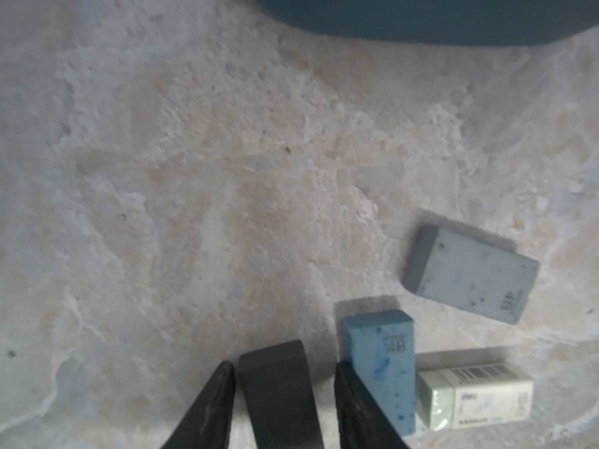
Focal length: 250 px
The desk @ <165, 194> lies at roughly 8 centimeters from the camera.
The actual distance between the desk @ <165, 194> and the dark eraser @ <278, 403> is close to 8 centimeters.
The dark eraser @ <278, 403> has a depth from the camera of 9 centimeters.
